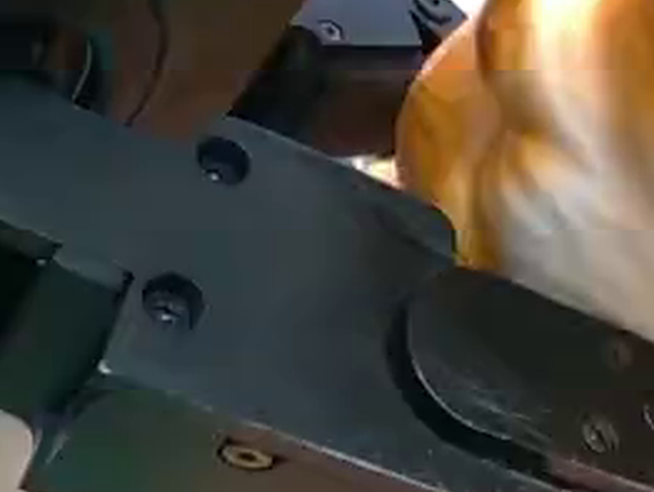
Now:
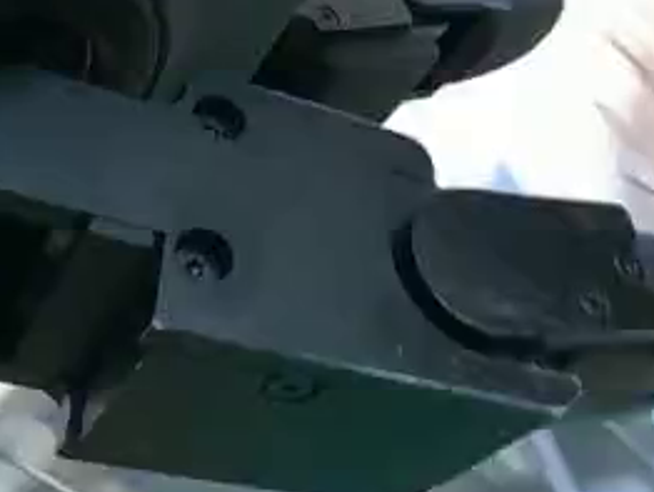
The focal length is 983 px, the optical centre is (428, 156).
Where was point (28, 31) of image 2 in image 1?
on the gripper
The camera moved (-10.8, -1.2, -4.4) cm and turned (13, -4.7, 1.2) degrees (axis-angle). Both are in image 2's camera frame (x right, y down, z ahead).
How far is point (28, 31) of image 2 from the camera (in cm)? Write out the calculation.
Same point in image 1: it moves with the camera, so can't triangulate
Estimated depth ≈ 6.6 cm
